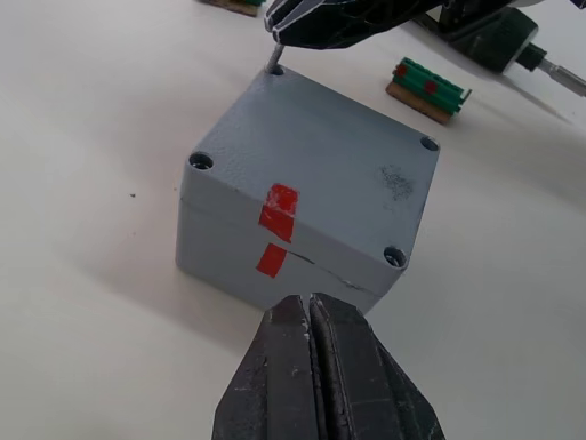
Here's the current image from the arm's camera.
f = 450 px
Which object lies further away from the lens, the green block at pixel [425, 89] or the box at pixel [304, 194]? green block
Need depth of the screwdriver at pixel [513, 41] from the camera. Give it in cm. 31.5
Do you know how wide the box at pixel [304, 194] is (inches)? 3.0
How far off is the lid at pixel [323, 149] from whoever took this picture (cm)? 16.1
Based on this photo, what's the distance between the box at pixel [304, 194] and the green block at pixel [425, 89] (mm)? 187
